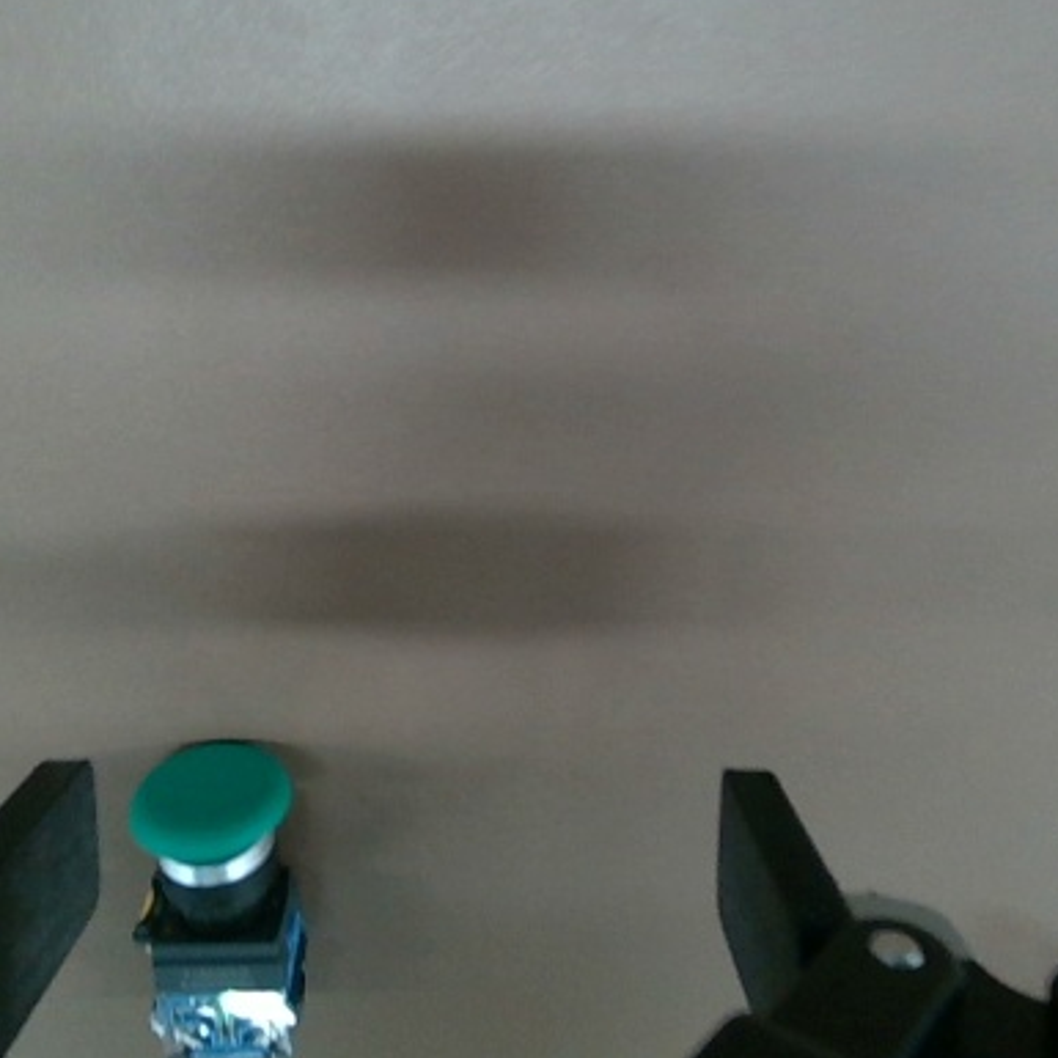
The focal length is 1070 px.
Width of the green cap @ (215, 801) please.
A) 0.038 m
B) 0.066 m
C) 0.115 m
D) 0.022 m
A
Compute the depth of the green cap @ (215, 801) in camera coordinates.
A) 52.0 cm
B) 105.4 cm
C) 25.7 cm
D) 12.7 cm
C
